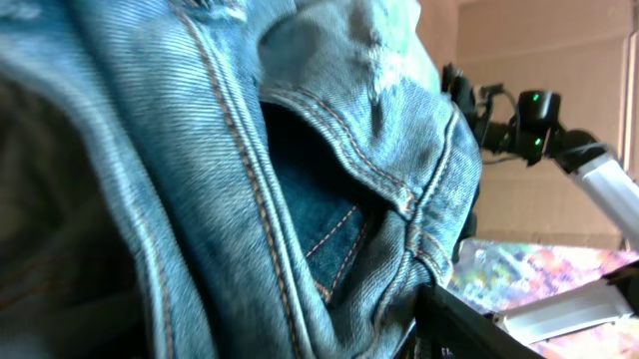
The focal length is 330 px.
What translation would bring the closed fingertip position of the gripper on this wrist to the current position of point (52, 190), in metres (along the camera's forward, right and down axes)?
(0.004, -0.082, -0.030)

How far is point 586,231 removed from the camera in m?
0.897

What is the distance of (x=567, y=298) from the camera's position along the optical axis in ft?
1.787

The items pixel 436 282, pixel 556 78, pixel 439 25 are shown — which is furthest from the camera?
pixel 556 78

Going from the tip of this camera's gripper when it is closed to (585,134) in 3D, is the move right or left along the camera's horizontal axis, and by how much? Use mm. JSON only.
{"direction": "right", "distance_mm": 469}

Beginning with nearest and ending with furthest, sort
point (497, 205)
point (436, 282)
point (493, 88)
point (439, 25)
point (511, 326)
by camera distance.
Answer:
1. point (436, 282)
2. point (511, 326)
3. point (493, 88)
4. point (439, 25)
5. point (497, 205)

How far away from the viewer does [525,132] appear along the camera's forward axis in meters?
0.624

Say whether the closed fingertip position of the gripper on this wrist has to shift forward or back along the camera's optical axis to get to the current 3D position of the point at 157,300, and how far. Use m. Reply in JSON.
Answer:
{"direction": "back", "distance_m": 0.031}

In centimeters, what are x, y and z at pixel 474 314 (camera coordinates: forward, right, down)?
(7.1, 3.4, 3.0)

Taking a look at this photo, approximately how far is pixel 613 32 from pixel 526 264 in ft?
2.237

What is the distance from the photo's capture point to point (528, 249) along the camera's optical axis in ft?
3.355

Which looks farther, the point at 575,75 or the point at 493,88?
the point at 575,75

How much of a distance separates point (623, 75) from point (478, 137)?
0.528 m

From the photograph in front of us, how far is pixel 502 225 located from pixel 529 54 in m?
0.518

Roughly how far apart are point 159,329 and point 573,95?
3.679 ft

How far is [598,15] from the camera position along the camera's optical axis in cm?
82.9

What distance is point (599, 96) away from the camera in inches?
33.31

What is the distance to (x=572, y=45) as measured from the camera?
86.7 cm

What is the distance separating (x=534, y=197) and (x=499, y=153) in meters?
0.432

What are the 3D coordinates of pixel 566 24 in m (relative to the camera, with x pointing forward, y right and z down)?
(0.869, 0.667, -0.423)

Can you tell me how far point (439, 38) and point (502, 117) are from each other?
9.73 inches

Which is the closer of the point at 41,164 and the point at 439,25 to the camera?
the point at 41,164

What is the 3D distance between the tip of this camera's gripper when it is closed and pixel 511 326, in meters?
0.634

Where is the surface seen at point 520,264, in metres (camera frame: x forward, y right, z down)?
(1.029, 0.640, 0.271)

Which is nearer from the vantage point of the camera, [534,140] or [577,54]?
[534,140]

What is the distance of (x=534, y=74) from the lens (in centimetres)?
92.7

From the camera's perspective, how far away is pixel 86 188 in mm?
104
